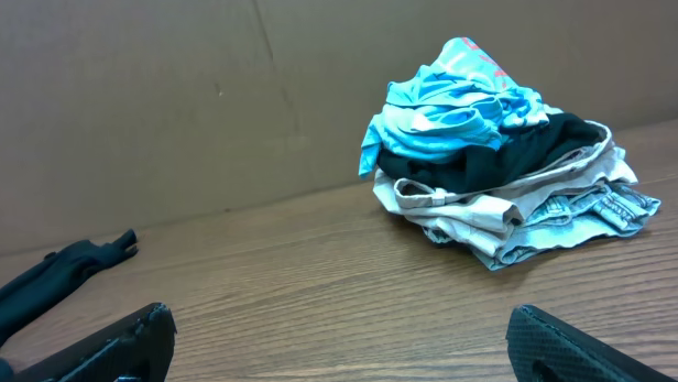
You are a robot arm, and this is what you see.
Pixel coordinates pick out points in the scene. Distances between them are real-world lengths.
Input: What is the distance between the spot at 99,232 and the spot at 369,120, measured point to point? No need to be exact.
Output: 606 millimetres.
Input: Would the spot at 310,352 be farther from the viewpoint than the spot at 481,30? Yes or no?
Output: No.
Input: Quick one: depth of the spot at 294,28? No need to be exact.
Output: 519 millimetres.
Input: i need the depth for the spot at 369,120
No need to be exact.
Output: 586 millimetres.
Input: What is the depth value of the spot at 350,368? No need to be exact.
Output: 303 millimetres.
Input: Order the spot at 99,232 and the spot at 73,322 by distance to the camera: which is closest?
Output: The spot at 73,322.
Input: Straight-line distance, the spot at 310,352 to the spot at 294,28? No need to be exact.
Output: 433 millimetres.
